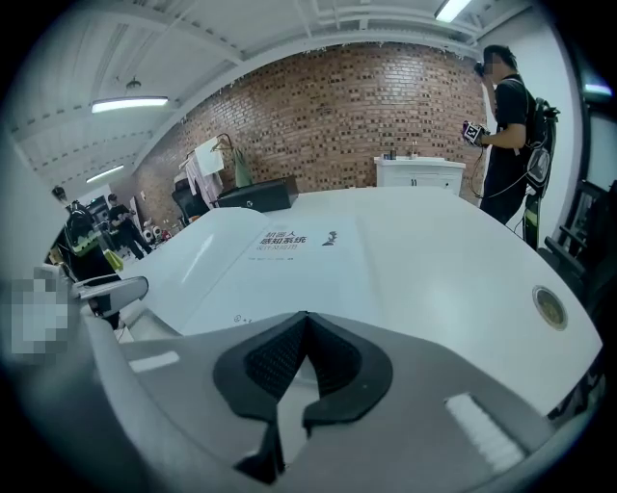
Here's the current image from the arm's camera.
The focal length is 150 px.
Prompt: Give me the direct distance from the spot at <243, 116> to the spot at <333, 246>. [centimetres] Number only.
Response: 262.6

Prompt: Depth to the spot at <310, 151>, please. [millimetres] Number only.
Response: 1834

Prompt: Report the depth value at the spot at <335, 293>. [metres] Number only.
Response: 0.144

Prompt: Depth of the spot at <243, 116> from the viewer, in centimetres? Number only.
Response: 170.3

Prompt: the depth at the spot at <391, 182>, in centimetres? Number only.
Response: 140.3

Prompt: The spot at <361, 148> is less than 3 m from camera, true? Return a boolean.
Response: true

